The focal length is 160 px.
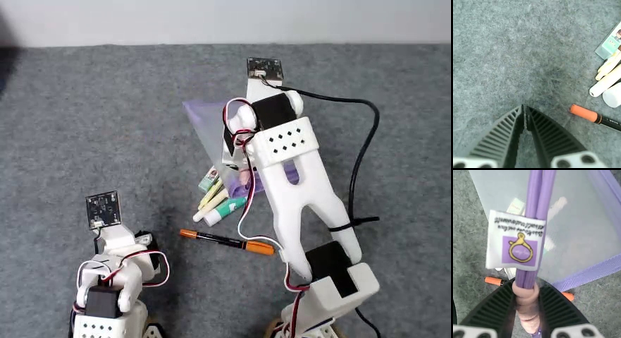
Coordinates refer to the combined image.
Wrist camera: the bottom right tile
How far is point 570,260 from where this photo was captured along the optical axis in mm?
238

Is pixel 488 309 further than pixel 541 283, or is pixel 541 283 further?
pixel 541 283

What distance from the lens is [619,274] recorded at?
236 mm

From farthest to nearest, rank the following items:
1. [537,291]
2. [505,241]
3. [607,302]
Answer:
[607,302], [537,291], [505,241]

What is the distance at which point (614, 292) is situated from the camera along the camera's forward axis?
0.798ft

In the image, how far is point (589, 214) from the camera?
222 mm

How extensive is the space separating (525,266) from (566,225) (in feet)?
0.50

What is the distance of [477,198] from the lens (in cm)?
23.3

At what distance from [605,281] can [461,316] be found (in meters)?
0.25

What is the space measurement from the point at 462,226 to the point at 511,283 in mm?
174

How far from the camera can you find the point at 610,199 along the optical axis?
211 millimetres

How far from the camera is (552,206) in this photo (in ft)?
0.73

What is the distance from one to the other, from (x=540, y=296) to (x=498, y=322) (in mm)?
34

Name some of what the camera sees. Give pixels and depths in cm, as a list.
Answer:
- pouch wall (590, 229): 22.6 cm

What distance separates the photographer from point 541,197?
0.08 metres

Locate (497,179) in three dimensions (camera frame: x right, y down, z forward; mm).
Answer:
(-55, -105, 225)

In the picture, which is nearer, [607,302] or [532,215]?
[532,215]

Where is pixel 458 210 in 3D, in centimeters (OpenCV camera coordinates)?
(-11.8, -6.5, 24.0)
